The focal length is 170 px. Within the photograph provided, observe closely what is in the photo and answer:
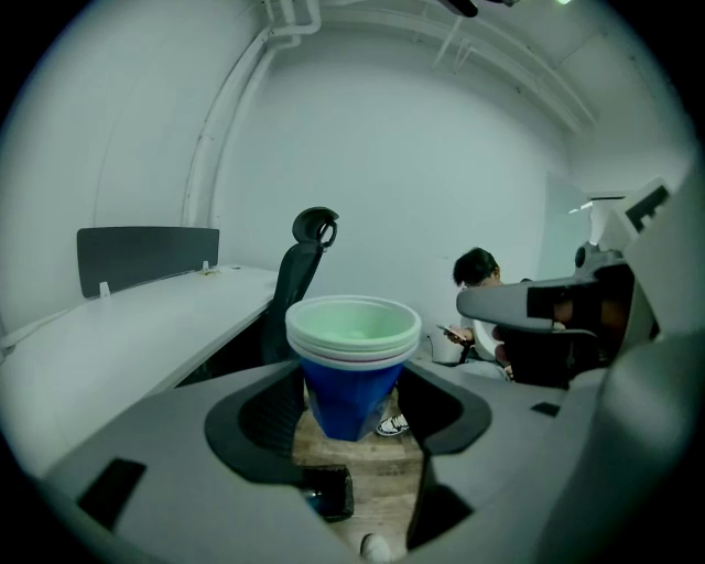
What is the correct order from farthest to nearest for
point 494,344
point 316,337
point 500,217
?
point 500,217, point 494,344, point 316,337

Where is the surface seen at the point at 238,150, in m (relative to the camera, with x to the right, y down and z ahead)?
(-0.835, -0.957, 0.888)

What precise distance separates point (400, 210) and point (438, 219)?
31.7 centimetres

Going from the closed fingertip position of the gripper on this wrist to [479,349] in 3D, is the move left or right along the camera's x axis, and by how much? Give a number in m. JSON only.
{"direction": "right", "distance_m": 0.697}

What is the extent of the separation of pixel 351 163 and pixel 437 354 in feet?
5.807

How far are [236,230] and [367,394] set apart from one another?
1.370 metres

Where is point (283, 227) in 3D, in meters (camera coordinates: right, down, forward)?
(-0.488, -0.379, 1.098)

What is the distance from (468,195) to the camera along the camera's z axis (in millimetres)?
1109

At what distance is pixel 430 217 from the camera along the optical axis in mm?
1146

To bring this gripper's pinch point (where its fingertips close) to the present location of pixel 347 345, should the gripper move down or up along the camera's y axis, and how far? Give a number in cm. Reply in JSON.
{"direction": "up", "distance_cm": 3.0}

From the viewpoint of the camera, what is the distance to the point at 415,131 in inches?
39.03

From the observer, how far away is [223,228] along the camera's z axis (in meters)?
0.978

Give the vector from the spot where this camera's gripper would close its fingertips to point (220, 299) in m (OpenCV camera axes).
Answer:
(-0.510, 0.016, 0.427)

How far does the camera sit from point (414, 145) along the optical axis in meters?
1.020

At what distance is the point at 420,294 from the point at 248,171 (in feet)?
5.252

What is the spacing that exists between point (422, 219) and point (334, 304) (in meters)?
1.268

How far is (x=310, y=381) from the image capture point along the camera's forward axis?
7.5cm

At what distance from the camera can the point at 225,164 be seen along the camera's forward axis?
31.98 inches

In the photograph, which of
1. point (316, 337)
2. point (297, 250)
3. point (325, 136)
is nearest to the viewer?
point (316, 337)

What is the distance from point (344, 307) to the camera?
101 millimetres

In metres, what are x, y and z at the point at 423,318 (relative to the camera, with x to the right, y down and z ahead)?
(0.596, 0.320, 1.323)

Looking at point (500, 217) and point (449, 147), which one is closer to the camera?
point (449, 147)

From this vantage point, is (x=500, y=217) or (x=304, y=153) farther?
(x=500, y=217)

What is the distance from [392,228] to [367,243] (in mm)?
217

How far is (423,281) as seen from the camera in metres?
1.252

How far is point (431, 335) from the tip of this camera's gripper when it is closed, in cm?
148.9

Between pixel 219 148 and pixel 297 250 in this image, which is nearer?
pixel 297 250
